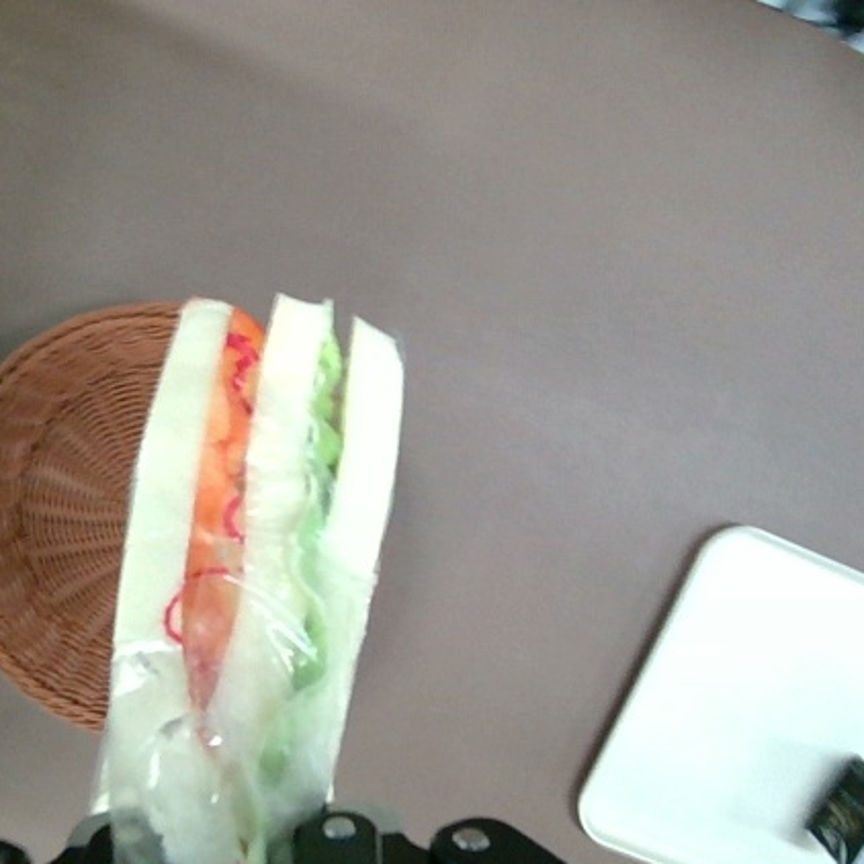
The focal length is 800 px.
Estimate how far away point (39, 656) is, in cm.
55.6
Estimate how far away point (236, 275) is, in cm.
55.3
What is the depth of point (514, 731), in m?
0.60
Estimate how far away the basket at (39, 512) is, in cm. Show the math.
Physical size: about 24.4 cm
Edge pixels: (7, 675), (73, 318)
Apparent size = sqrt((73 - 7)^2 + (675 - 318)^2) = 363 px
Depth = focal length * physical size / apparent size = 800 * 24.4 / 363 = 53.8 cm
